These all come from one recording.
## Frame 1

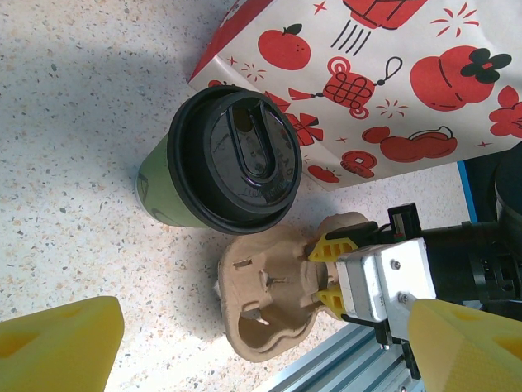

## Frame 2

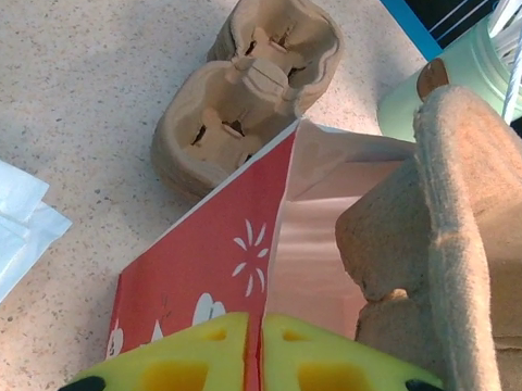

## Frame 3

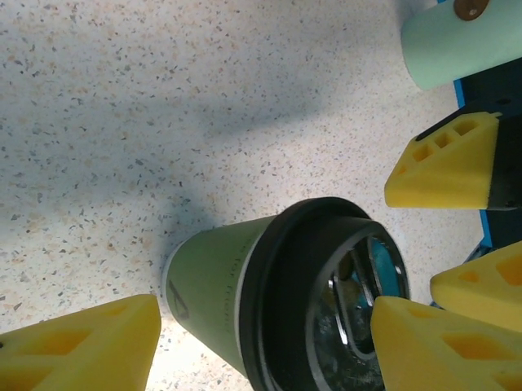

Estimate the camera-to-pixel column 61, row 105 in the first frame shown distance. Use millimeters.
232 millimetres.

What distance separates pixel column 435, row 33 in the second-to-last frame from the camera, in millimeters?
657 millimetres.

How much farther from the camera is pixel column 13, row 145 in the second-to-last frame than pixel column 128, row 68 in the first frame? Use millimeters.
55 millimetres.

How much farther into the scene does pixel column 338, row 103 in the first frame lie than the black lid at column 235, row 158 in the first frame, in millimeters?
92 millimetres.

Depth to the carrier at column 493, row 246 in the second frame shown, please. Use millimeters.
141 millimetres.

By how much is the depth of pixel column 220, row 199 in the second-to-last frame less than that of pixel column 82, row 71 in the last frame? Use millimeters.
40 millimetres.

